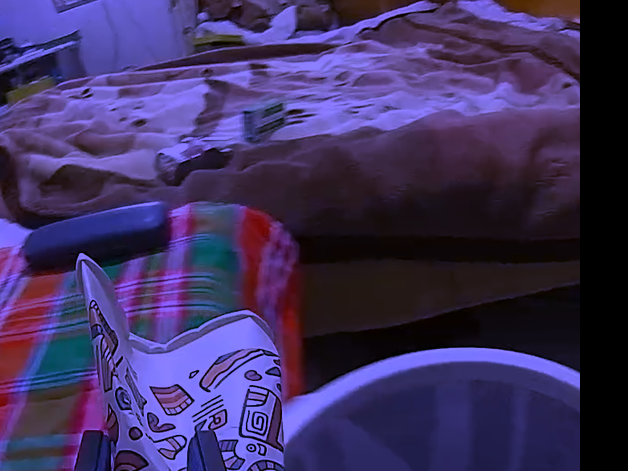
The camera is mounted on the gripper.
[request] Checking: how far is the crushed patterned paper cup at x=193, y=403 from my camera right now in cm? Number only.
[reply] 12.6
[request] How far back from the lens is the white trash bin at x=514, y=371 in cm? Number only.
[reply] 24.9
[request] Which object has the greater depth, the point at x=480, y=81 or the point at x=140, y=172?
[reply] point at x=480, y=81
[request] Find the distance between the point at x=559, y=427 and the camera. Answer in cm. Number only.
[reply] 23.8
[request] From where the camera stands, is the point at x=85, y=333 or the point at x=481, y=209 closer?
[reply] point at x=85, y=333
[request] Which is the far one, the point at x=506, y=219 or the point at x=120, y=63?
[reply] point at x=120, y=63
